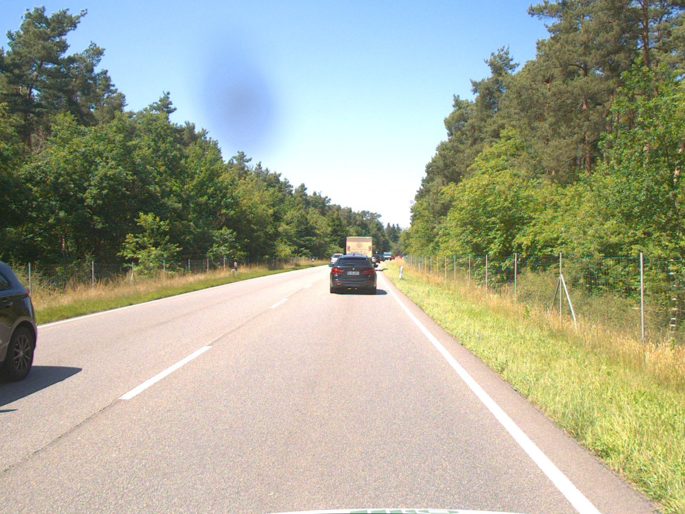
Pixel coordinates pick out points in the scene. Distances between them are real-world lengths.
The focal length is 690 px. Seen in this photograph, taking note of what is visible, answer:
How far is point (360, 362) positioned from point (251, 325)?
17.3 feet

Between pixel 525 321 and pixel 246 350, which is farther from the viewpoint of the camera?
pixel 525 321

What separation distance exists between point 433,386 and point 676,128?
14725mm

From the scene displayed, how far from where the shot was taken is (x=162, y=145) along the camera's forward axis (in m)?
54.2

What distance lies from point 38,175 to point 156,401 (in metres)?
35.8

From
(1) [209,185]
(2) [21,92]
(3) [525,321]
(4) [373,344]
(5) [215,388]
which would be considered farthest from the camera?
(1) [209,185]

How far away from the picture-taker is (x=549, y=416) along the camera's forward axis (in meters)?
6.56

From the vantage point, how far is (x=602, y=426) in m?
5.93

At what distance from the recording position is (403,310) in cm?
1905

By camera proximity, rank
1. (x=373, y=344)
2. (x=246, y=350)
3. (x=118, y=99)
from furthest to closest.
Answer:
(x=118, y=99)
(x=373, y=344)
(x=246, y=350)

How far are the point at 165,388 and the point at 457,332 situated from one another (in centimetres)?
704

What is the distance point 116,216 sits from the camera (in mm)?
42980

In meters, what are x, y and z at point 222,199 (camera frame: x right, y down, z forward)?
(-10.89, -4.93, 63.09)

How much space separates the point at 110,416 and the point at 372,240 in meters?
61.0

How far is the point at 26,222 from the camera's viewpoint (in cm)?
3912

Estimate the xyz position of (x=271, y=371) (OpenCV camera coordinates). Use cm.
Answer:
(-93, 143, 916)

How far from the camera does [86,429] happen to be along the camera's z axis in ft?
20.0

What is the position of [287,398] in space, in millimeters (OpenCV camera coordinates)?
(-584, 1442, 7397)

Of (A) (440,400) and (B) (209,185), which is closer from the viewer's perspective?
(A) (440,400)

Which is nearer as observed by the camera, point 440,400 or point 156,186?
point 440,400

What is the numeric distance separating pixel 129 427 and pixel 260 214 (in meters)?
60.5

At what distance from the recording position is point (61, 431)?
599cm

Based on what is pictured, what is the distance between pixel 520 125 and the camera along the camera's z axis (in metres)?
47.1
